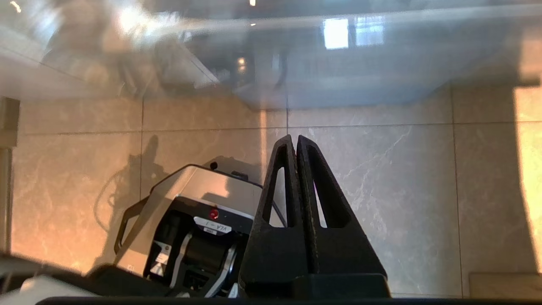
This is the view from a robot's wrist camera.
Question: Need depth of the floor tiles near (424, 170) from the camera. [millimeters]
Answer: 994

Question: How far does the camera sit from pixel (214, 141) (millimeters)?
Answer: 1124

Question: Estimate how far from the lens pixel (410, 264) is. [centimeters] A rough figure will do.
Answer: 97

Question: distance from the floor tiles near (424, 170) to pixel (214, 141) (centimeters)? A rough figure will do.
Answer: 80

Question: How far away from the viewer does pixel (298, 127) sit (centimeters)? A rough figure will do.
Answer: 108

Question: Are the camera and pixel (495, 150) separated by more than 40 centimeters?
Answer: yep

